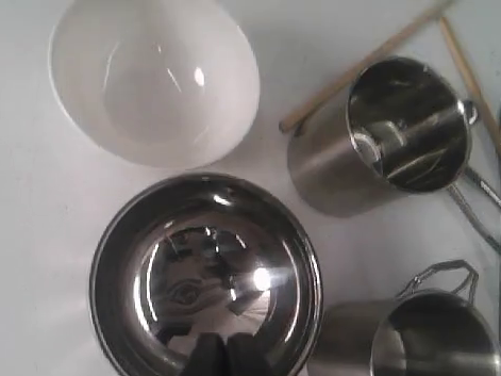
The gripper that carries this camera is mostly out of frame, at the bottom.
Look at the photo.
The side-to-side move that centers the gripper on the steel bowl @ [203, 277] is 0.9 cm to the left.
The steel bowl @ [203, 277] has a depth from the camera of 26.9 cm.
